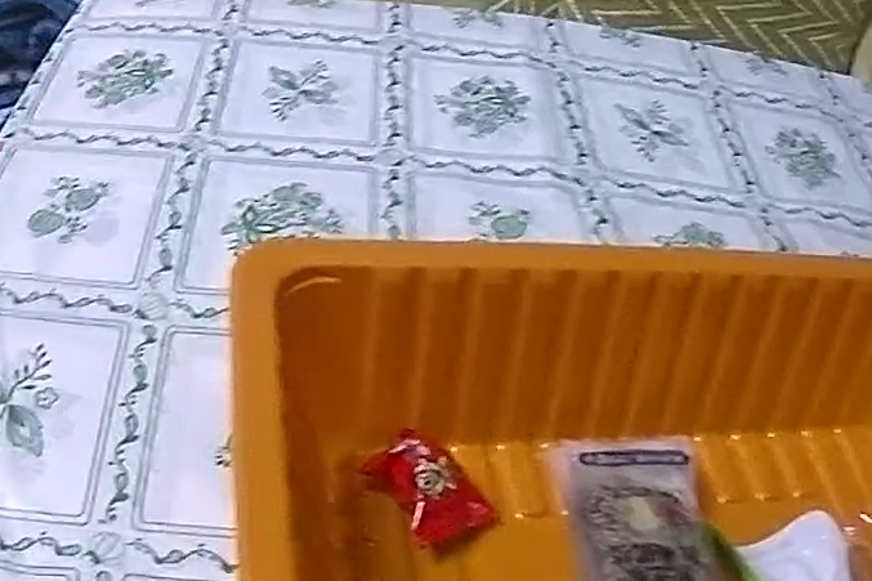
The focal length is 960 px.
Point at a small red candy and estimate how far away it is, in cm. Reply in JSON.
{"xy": [425, 487], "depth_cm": 28.3}
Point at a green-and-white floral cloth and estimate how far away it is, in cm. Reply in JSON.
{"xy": [94, 375], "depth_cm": 30.7}
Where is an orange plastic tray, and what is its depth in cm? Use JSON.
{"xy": [635, 295], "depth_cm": 29.8}
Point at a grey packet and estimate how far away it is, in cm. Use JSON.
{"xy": [645, 542], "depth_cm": 27.8}
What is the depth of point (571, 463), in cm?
29.9
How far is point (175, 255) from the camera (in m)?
0.351
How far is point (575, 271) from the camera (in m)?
0.290
